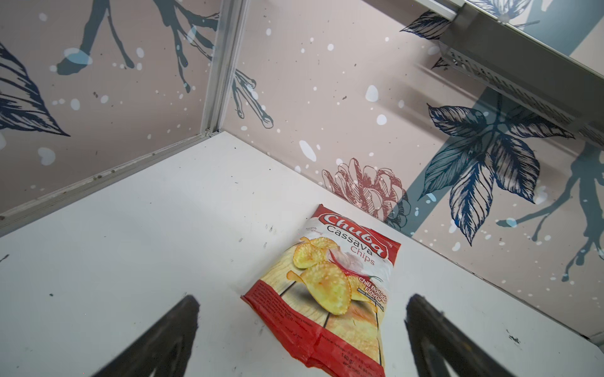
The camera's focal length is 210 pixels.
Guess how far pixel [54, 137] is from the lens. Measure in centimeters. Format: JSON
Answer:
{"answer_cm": 28.9}
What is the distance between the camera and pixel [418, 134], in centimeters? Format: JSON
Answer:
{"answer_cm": 50.3}
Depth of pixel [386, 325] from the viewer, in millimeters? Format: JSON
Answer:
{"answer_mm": 333}
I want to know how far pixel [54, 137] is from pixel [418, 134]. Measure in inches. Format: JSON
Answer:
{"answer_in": 25.7}
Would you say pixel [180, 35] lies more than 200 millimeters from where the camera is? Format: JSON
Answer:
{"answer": true}
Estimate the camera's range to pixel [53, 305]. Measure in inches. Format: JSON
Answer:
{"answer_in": 7.8}
